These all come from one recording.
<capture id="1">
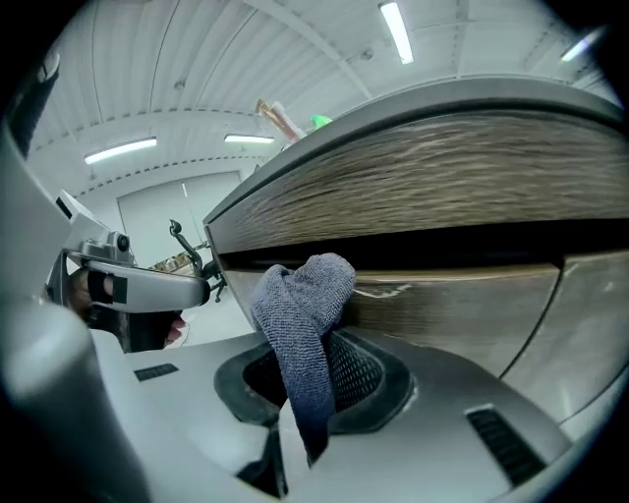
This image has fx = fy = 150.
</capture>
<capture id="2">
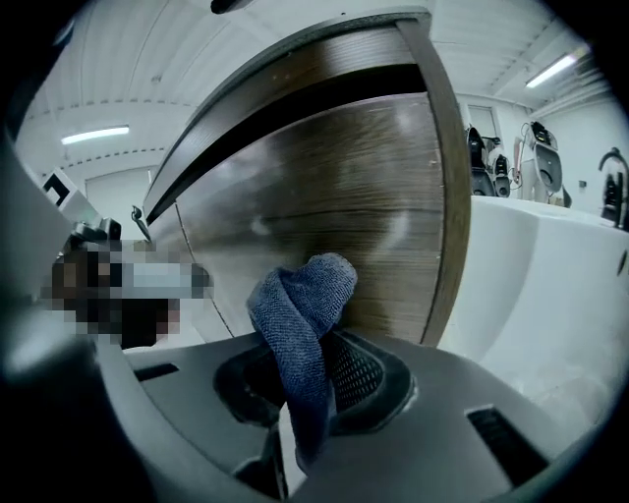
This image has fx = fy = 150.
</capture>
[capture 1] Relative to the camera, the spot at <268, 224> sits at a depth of 12.1 centimeters.
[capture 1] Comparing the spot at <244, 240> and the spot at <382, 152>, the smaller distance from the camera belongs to the spot at <382, 152>.
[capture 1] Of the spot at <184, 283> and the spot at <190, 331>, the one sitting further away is the spot at <190, 331>.
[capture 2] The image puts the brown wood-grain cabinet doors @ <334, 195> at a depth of 10.3 centimeters.
